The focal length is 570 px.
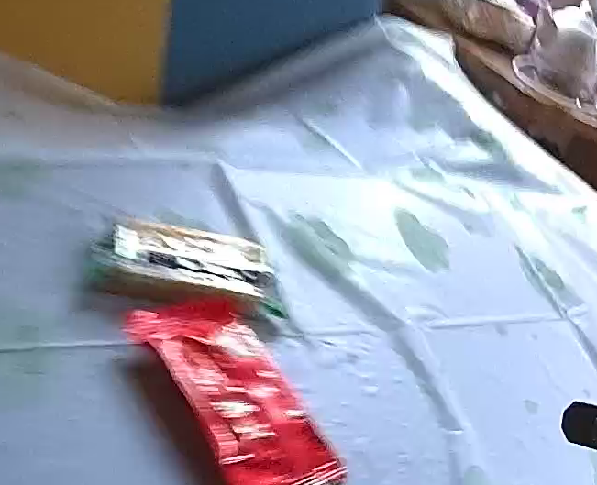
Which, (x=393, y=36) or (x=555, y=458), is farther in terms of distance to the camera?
(x=393, y=36)

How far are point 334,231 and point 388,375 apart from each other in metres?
0.13

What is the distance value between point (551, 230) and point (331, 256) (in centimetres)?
29.5

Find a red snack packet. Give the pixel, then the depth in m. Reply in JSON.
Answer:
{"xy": [233, 410], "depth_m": 0.248}

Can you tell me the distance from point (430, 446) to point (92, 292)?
204 millimetres

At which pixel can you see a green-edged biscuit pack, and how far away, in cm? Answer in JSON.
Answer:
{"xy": [185, 261], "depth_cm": 31.2}

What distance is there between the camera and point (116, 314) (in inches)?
11.20

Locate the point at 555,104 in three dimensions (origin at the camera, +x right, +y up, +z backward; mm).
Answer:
(469, 263, -927)

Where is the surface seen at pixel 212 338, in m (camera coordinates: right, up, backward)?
(-0.043, -0.048, -0.278)

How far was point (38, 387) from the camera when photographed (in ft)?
0.77

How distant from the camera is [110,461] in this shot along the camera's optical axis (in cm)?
21.9

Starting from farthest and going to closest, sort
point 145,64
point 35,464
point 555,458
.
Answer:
point 145,64, point 555,458, point 35,464

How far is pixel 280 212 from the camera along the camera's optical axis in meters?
0.41

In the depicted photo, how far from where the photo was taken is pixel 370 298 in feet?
1.20

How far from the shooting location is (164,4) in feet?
2.71

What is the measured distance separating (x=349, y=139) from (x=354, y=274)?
17.41 inches

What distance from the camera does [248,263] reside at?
0.33m

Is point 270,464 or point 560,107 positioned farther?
point 560,107

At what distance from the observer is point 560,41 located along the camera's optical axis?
3.424 ft
